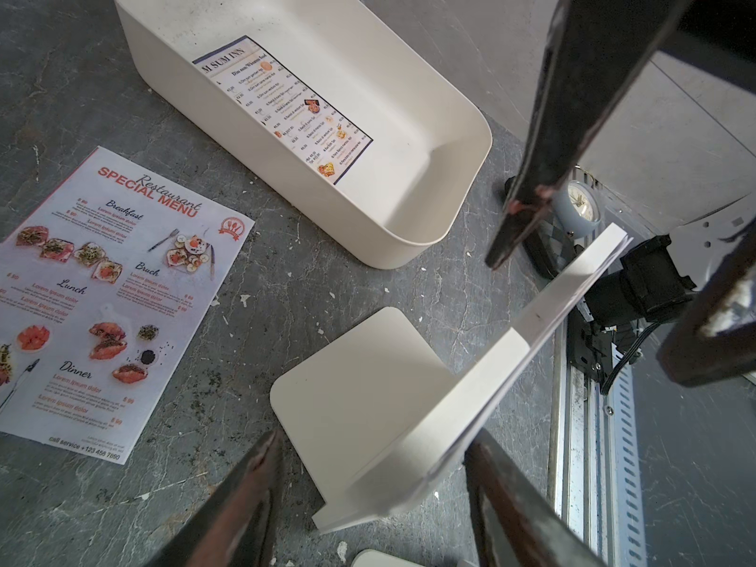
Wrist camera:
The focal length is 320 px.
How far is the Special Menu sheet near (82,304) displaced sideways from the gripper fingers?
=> 8.3 inches to the left.
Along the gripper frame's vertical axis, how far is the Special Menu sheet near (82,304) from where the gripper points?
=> 1.4 inches down.
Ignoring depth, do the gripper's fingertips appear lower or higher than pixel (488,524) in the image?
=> Higher.
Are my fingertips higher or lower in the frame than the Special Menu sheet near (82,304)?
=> Lower.
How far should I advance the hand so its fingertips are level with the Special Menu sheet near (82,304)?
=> ~5.2 inches.
